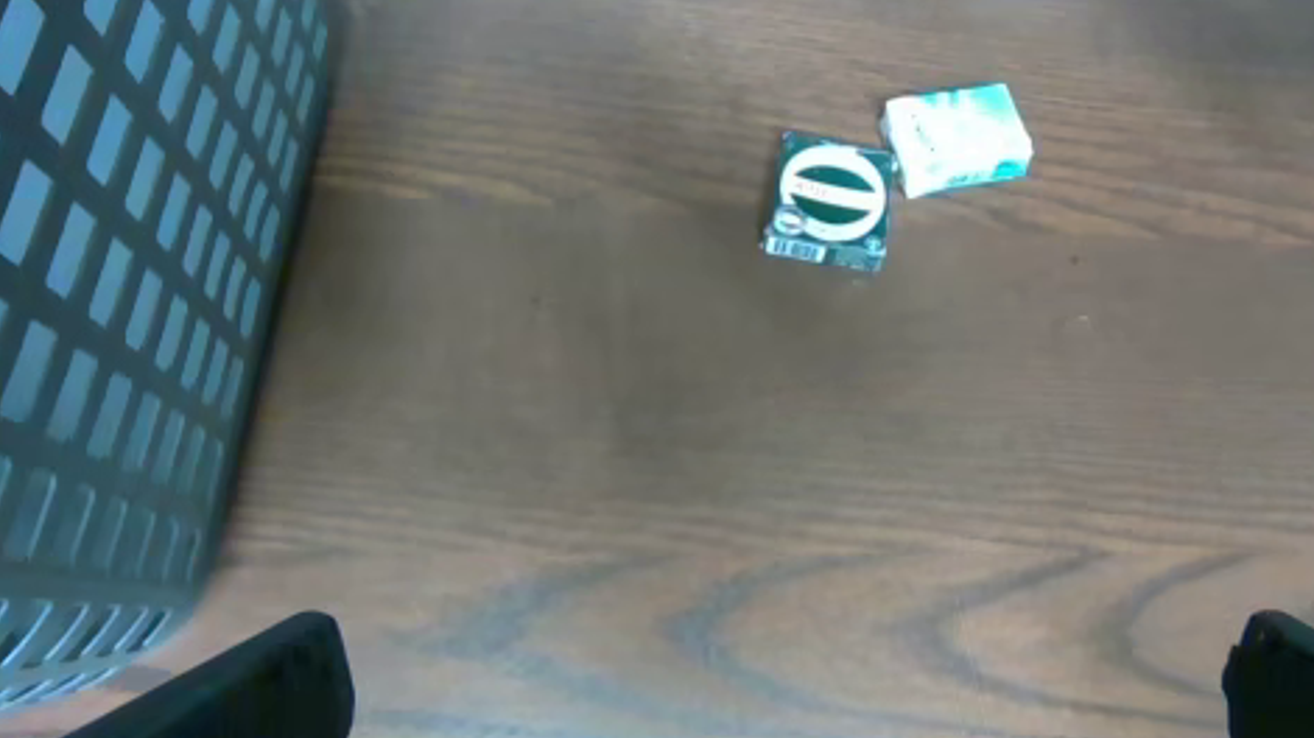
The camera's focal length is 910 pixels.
Query: Can the hand, opened 7 cm, get around the teal-and-white box at <957, 135>?
Result: Yes
Query: The teal-and-white box at <957, 135>: how long? A rough figure will do.
Result: 7 cm
Query: how far away is the teal-and-white box at <957, 135> from the camera in this shot
A rough figure will do.
Result: 49 cm
